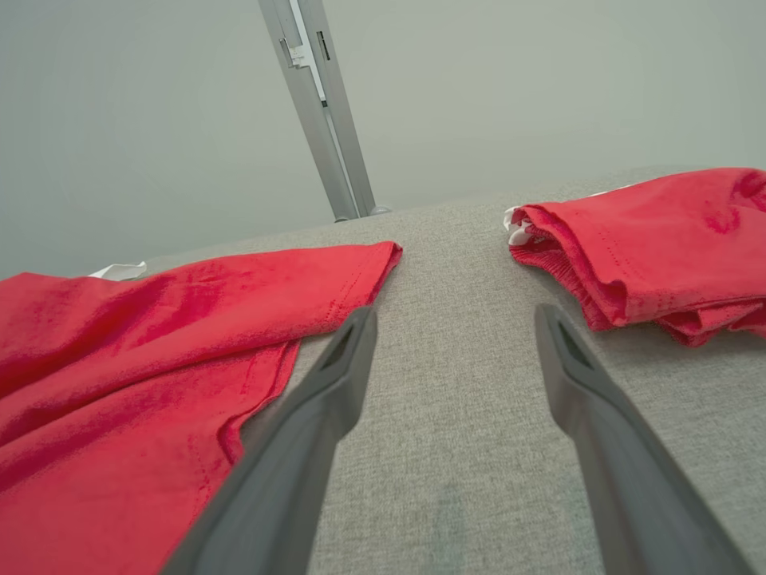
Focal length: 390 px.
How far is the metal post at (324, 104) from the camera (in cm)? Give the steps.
Actual size ≈ 7.5 cm
Edges: (298, 112), (347, 98)
Size in pixels = √((347 - 298)² + (112 - 98)²) = 51 px
Depth = focal length × actual size / size in pixels = 390 × 7.5 / 51 = 57.4 cm
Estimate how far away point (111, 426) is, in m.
0.19
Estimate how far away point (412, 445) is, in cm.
16.8
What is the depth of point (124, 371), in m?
0.20
